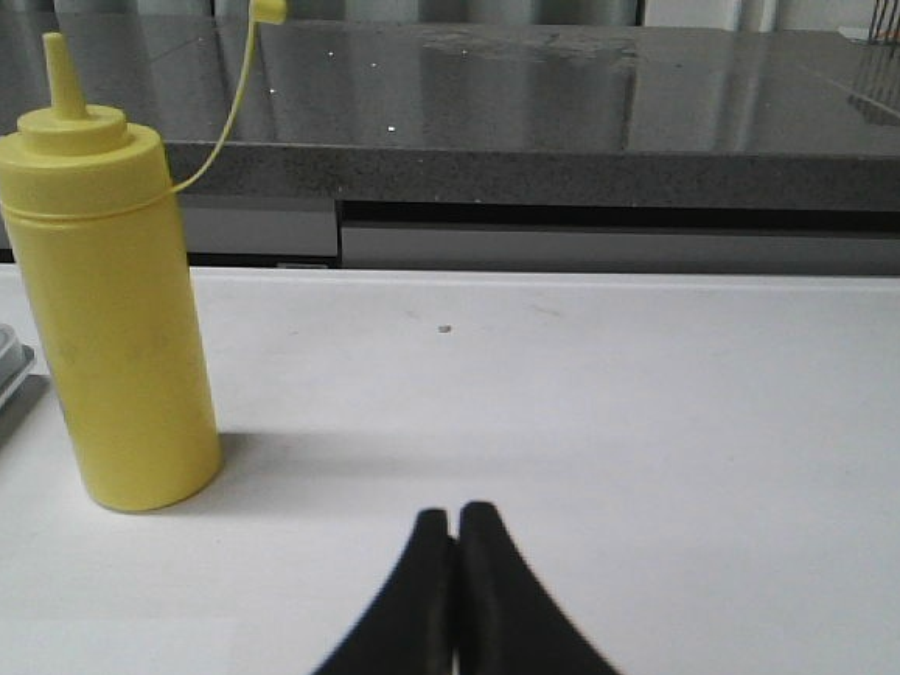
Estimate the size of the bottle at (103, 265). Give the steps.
True size ≈ 19.6 cm
Edges: (46, 34), (164, 506)
Apparent size = sqrt((164 - 46)^2 + (506 - 34)^2) = 487 px
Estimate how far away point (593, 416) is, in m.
0.423
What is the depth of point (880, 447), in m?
0.402
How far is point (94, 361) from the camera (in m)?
0.304
